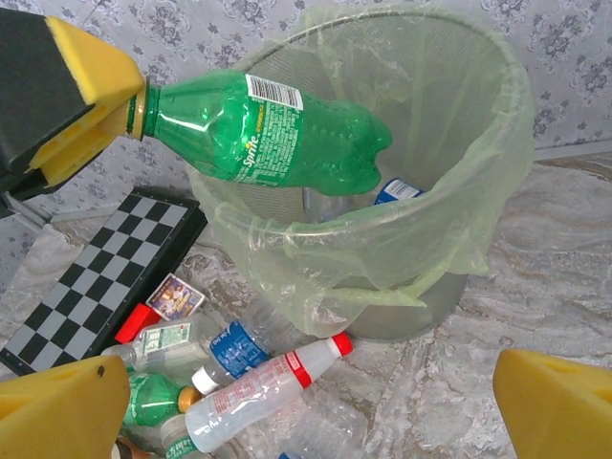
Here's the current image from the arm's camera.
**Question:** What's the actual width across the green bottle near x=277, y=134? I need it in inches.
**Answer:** Probably around 2.2 inches.

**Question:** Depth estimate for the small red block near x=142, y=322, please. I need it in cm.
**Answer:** Close to 54.8 centimetres.

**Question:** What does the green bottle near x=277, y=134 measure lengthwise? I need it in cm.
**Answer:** It measures roughly 13.6 centimetres.

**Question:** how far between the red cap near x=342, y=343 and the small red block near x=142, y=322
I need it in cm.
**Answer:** Looks like 30.5 centimetres.

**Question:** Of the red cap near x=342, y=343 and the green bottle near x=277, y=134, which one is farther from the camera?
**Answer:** My answer is the red cap.

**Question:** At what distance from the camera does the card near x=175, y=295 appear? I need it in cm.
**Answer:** Its depth is about 57.4 centimetres.

